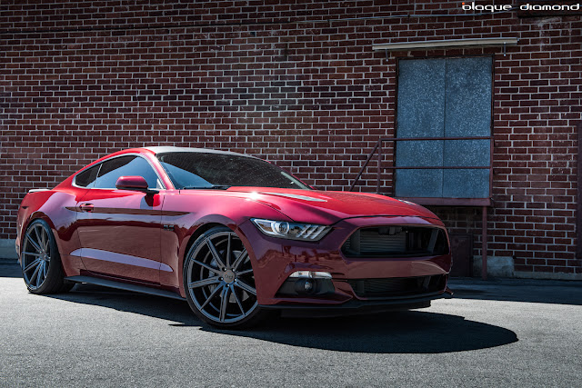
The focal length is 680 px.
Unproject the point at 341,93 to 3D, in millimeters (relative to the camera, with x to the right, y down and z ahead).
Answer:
(829, -1659, 11117)

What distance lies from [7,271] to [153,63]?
14.7ft

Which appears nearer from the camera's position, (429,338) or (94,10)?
(429,338)

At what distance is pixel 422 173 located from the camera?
10.9 meters

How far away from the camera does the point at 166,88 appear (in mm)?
11852

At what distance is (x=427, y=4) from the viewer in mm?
10891

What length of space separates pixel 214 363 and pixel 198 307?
1159 millimetres

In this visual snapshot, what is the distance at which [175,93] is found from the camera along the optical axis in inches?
465

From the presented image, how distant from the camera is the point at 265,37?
11.5m

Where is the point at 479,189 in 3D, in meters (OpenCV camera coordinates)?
(2.97, -0.07, 10.66)

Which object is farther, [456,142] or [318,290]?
[456,142]

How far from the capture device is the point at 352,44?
1114cm

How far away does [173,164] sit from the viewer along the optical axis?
5688 mm

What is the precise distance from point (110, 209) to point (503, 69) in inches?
281

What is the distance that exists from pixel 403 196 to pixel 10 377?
8.07 m

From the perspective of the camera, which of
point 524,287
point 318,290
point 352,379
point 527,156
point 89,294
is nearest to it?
point 352,379

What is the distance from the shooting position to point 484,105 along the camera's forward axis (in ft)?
35.1

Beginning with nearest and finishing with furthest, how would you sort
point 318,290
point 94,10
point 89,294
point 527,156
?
point 318,290 → point 89,294 → point 527,156 → point 94,10

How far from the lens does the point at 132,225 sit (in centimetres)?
549

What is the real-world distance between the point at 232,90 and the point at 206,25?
1258 mm

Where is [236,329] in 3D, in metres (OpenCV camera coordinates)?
(-0.37, 0.93, 4.65)

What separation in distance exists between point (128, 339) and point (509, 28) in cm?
846
